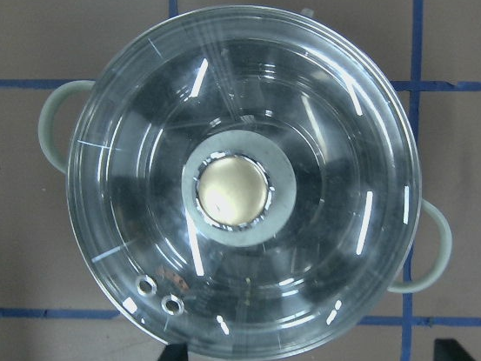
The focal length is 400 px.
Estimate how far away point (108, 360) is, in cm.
43.2
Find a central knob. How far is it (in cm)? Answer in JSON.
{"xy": [233, 188], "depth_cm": 21.8}
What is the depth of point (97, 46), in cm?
40.8
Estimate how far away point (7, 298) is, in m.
0.430
